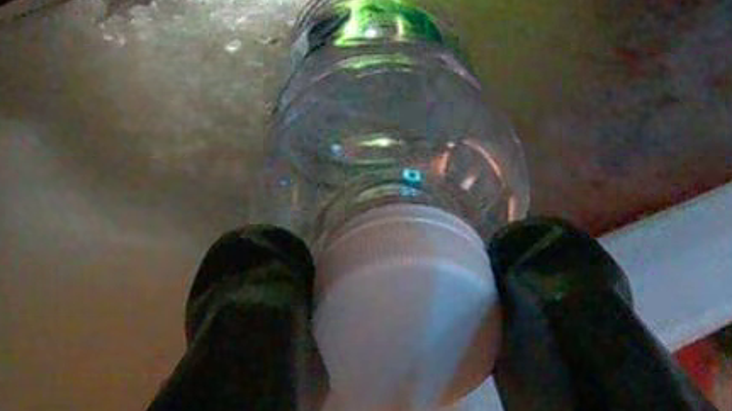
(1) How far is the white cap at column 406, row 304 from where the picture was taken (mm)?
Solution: I'd estimate 88 millimeters.
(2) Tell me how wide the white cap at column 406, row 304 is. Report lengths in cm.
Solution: My estimate is 2.3 centimeters.
